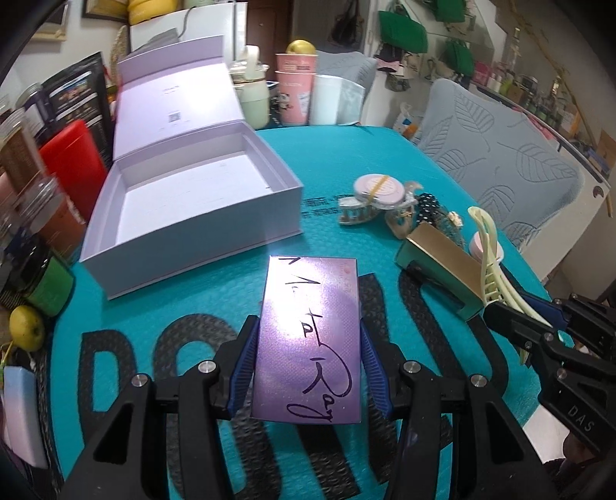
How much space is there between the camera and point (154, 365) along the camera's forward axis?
0.486 ft

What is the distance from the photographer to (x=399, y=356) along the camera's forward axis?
8.4 centimetres

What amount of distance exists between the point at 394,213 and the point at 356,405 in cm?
20.2

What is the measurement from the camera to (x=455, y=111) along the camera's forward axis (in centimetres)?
39.6

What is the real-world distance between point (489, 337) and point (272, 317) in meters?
0.22

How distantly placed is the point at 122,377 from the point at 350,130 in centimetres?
54.6

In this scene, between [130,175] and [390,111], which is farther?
[390,111]

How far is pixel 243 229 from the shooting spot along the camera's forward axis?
0.21 metres

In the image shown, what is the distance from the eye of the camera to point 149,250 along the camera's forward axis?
16.8 cm

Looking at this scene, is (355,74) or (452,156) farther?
(355,74)

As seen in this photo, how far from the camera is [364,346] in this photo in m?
0.10

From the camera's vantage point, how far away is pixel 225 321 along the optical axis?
18.1cm

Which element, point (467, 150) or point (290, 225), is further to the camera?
point (467, 150)

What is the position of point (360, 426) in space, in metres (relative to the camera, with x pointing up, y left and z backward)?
(-0.118, -0.038, -0.134)

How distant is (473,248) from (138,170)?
1.611 feet

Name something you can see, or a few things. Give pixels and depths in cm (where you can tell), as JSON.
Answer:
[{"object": "flat purple box", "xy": [310, 339], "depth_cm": 10.7}, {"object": "red canister", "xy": [73, 169]}, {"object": "lemon", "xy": [25, 327]}, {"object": "open lilac gift box", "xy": [185, 215]}, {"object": "banded round case", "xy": [379, 187], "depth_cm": 23.8}]

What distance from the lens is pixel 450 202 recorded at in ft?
1.04

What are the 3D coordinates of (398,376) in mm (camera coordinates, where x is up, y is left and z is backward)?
(-42, -33, -74)
